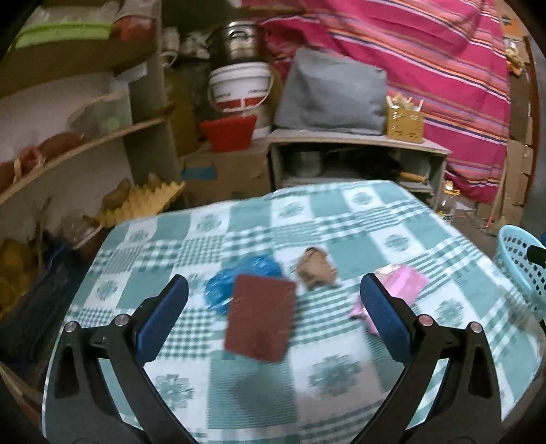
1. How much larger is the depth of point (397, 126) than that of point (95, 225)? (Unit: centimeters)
Approx. 24.5 centimetres
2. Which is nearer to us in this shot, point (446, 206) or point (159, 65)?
Point (159, 65)
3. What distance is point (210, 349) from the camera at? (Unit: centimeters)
Approx. 18.3 centimetres
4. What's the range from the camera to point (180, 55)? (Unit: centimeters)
Approx. 68.8 centimetres
